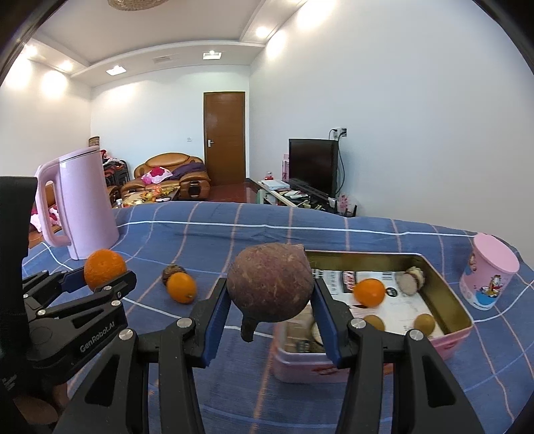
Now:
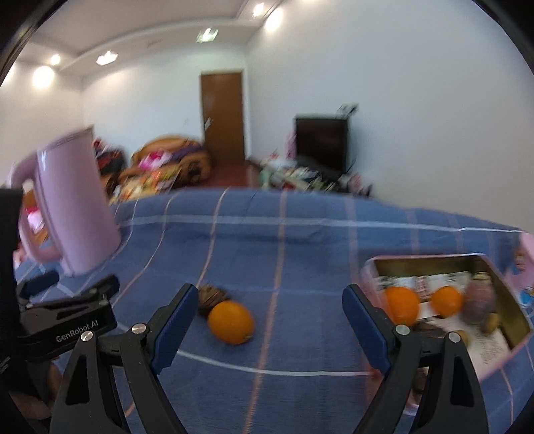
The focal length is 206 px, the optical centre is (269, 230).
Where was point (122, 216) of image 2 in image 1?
[121, 218]
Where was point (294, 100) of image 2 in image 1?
[291, 123]
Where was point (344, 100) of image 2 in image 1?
[335, 125]
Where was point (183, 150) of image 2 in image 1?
[184, 168]
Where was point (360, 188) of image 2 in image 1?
[346, 209]
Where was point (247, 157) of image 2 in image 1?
[246, 178]
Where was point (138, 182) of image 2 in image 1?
[139, 195]
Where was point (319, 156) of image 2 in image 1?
[311, 178]
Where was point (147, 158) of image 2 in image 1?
[149, 172]
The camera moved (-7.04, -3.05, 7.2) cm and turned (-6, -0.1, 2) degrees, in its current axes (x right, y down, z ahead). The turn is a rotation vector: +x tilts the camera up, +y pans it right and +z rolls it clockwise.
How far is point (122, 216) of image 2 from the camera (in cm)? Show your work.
Same point in image 1: (121, 218)
Lens distortion: too large to triangulate
Depth by eye ≈ 32.3 cm
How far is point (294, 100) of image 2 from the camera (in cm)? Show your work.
Same point in image 1: (291, 123)
Lens distortion: too large to triangulate
Depth by eye ≈ 201.4 cm
